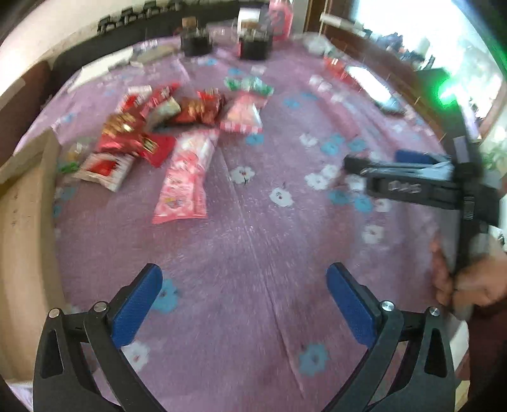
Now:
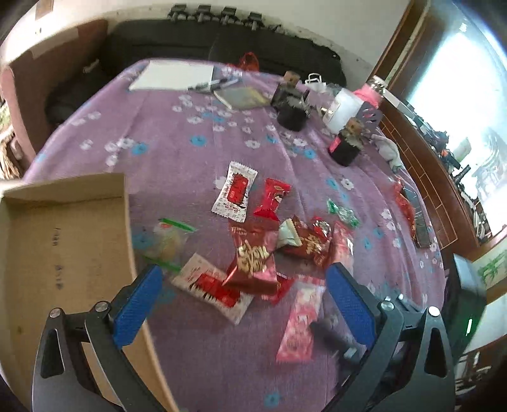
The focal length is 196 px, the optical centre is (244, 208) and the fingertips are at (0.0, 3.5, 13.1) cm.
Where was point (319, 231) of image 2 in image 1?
[204, 95]
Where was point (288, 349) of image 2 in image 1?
[167, 206]
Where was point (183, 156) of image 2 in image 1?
[97, 106]
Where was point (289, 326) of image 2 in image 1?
[165, 179]
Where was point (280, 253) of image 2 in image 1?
[169, 126]
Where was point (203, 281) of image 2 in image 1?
[92, 166]
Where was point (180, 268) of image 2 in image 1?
[80, 165]
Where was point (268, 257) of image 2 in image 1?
[136, 121]
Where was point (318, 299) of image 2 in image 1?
[202, 144]
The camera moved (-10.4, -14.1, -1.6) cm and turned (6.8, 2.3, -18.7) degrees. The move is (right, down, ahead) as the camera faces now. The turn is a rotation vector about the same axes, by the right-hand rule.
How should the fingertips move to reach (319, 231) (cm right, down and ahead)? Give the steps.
Match in image 1: (204, 95)
Lens distortion: too large to triangulate
Depth ≈ 22.4 cm
Right of the camera ≈ 9.2 cm
Down from the camera ≈ 2.8 cm
From the fingertips = (right, down, depth) − fingertips = (9.2, 2.8, 22.4) − (0.0, 3.5, 13.1) = (9.2, -0.7, 9.3) cm
Between the fingers? no
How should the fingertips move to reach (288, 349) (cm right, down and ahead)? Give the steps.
Match in image 1: (167, 206)
Lens distortion: too large to triangulate
Depth ≈ 14.9 cm
Right of the camera ≈ 4.3 cm
Down from the camera ≈ 13.6 cm
From the fingertips = (right, down, depth) − fingertips = (4.3, 13.6, 14.9) − (0.0, 3.5, 13.1) = (4.3, 10.1, 1.8) cm
Between the fingers? no
